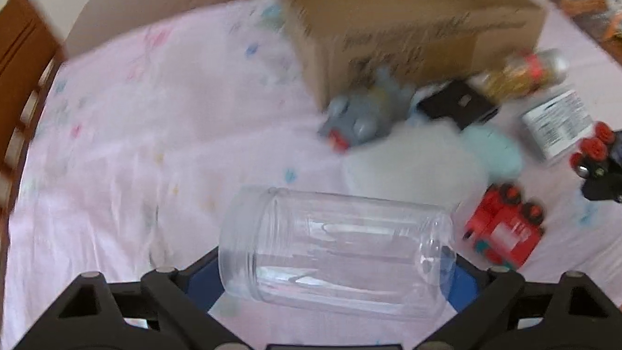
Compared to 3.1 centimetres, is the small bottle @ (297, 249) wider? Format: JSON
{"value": true}
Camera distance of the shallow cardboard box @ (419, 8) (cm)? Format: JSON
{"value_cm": 38.8}
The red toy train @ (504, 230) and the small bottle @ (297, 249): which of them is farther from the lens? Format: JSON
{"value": "red toy train"}
